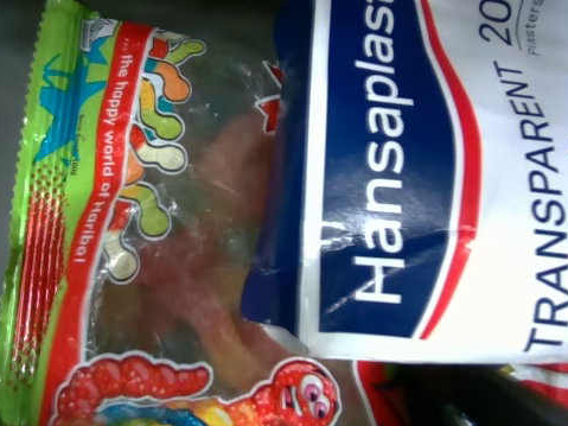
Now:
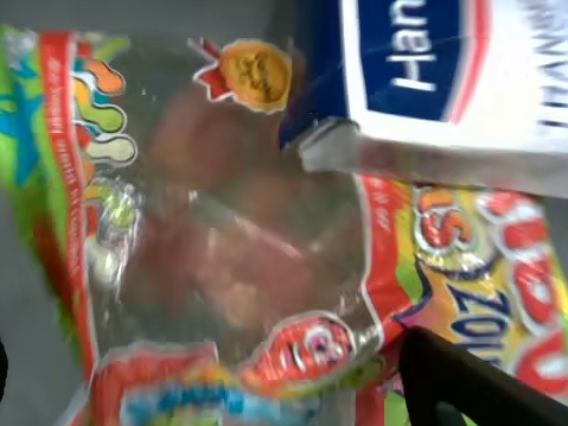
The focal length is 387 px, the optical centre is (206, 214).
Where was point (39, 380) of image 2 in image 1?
out of view
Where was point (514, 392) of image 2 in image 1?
on the gripper
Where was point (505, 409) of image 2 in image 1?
on the gripper
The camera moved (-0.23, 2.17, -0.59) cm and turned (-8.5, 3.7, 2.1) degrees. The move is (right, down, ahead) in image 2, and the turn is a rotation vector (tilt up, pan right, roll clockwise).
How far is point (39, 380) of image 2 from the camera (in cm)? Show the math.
Same point in image 1: out of view, so can't triangulate
Estimated depth: about 14.1 cm
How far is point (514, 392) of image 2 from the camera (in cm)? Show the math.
Same point in image 1: it moves with the camera, so can't triangulate
Estimated depth: about 6.4 cm
